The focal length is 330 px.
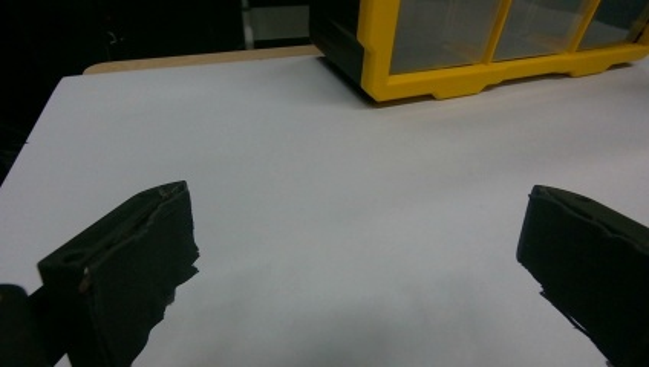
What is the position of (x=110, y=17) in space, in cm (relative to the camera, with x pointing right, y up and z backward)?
(-75.2, 58.5, -115.8)

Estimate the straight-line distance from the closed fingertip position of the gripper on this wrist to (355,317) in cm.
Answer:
6.1

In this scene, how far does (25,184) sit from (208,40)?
52.14 inches

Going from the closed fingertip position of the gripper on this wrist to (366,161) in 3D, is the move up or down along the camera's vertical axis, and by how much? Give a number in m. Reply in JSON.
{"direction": "up", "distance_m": 0.023}

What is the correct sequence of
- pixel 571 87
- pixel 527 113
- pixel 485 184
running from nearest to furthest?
pixel 485 184 < pixel 527 113 < pixel 571 87

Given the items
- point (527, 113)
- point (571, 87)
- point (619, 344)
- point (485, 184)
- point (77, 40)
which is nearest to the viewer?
point (619, 344)

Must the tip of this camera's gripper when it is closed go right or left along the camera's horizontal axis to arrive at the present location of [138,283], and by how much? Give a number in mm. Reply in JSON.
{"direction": "left", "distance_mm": 47}

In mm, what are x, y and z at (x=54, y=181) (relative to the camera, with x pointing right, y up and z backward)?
(-171, 2, -208)

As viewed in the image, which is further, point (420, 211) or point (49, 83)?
point (49, 83)

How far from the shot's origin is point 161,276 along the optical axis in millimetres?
74

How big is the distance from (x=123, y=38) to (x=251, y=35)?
1.595 feet

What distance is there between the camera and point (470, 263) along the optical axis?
0.559 feet

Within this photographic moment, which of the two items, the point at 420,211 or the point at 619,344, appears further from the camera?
the point at 420,211

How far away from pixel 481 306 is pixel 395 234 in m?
0.054

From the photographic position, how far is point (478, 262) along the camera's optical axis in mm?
172

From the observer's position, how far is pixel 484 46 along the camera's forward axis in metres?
0.315

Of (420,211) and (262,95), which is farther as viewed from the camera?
(262,95)

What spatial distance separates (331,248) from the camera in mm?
175

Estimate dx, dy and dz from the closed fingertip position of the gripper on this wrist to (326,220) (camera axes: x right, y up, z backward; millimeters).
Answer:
(-8, -14, -77)

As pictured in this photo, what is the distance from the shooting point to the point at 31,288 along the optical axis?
5.65 inches

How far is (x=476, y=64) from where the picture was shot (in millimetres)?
323

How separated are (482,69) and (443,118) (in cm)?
7.7

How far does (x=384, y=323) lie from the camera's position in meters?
0.144

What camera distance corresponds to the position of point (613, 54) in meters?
0.377

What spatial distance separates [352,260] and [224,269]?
0.064m

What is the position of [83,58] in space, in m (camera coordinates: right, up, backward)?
(-0.837, 0.434, -1.142)

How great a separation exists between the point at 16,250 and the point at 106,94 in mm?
181
